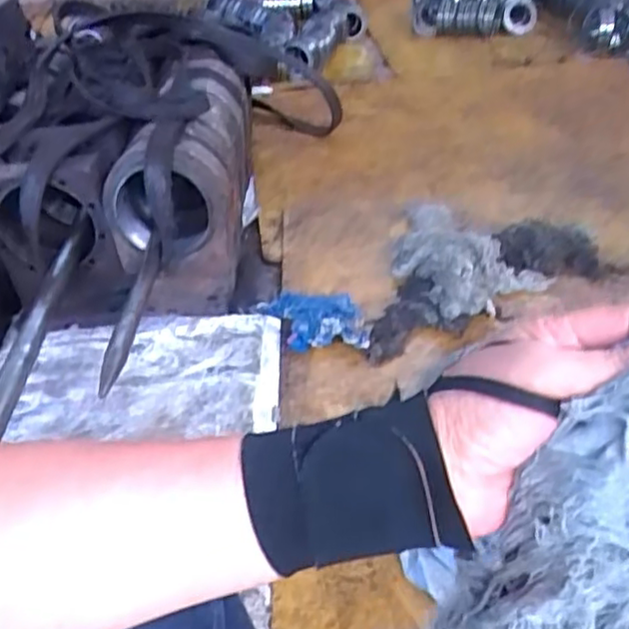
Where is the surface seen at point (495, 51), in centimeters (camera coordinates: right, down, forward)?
(66.9, -97.0, 251.1)

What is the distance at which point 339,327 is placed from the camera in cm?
117.7

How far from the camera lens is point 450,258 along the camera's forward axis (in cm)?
119.9

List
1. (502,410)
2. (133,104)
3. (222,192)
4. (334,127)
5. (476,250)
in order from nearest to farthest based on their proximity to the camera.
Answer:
(502,410)
(222,192)
(476,250)
(133,104)
(334,127)

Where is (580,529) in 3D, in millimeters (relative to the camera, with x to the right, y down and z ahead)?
(95, 77, 242)

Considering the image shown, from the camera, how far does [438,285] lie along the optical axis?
1178mm

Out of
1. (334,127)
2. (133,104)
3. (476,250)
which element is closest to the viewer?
(476,250)

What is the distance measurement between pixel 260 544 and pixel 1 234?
118.1 centimetres

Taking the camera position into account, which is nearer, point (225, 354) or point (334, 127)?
point (225, 354)

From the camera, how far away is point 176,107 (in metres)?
1.302

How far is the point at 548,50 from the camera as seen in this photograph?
2273 millimetres

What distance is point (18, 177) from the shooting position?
1248mm

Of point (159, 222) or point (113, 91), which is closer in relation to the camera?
point (159, 222)

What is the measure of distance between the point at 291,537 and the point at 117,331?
2.623ft

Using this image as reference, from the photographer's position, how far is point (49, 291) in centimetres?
128.6

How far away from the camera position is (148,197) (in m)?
1.224

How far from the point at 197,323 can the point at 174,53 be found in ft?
3.205

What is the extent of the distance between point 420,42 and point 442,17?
5.97 inches

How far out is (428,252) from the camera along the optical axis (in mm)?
1264

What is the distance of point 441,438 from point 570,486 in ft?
0.161

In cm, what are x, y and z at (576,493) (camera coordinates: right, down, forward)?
(9.5, 6.5, 24.6)

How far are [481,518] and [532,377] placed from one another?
0.061 meters

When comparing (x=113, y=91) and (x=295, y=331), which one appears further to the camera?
(x=113, y=91)
